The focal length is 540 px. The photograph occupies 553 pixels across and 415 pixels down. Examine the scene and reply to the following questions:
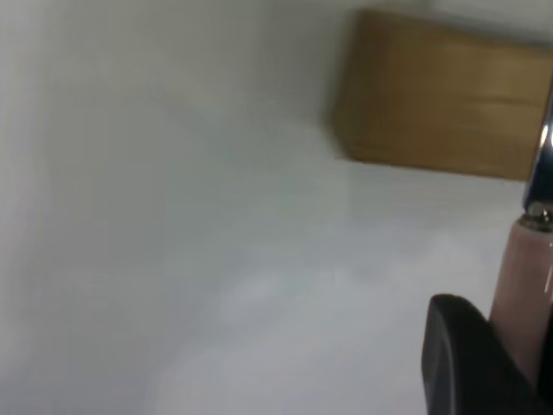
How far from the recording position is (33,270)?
0.653 feet

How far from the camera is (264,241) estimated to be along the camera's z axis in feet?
0.68

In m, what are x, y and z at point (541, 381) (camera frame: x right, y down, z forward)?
(0.052, 0.035, 0.107)

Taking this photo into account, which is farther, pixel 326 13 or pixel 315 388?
pixel 315 388

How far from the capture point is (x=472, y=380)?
0.09m

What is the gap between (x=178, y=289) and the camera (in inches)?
8.29

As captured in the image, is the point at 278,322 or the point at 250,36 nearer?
the point at 250,36

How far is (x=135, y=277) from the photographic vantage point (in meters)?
0.21

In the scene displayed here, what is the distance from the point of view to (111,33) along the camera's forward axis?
168 millimetres

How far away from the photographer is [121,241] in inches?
7.82

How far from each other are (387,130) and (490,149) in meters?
0.04

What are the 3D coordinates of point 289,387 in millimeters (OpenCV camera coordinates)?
(6, 79, 239)

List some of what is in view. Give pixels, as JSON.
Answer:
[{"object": "pink spoon", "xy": [524, 286]}]

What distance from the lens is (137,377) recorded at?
22.5 centimetres

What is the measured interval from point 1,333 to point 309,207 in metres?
0.13

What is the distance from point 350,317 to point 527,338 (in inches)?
4.87

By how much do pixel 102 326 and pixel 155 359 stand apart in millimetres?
26
